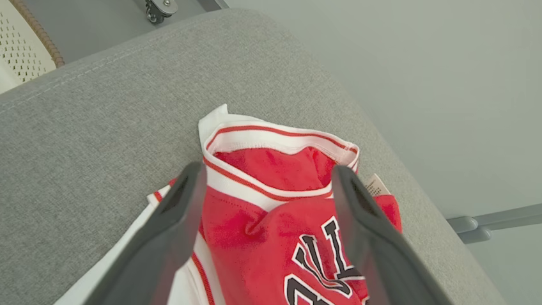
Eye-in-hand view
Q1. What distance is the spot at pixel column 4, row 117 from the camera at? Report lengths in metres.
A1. 0.17m

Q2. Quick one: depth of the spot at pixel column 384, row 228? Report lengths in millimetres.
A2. 78mm

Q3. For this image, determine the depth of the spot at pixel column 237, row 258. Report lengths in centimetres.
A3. 16cm

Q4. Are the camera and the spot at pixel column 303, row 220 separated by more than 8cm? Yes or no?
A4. Yes

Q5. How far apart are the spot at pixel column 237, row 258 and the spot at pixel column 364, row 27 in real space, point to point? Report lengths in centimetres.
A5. 55cm

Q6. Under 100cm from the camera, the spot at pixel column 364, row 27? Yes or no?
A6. Yes

